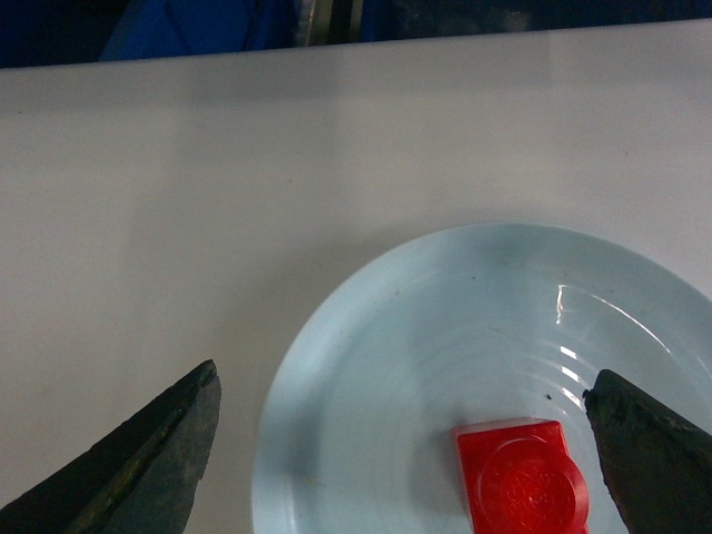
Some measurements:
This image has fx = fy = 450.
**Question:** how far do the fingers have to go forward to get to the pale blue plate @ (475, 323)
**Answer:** 6.5 centimetres

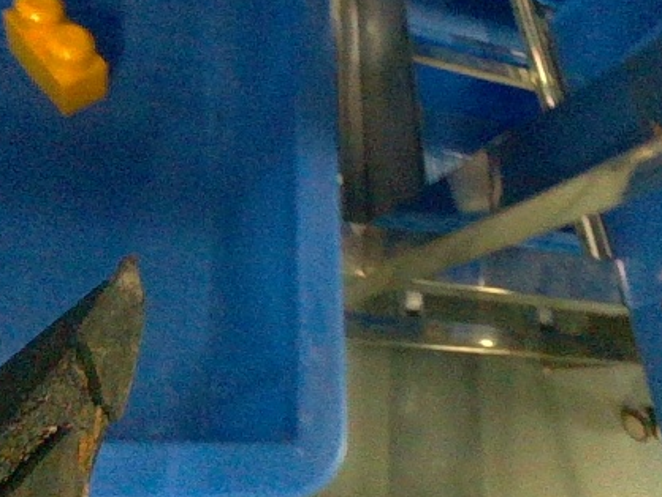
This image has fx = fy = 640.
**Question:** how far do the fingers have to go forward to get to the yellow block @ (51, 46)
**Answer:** 27.1 centimetres

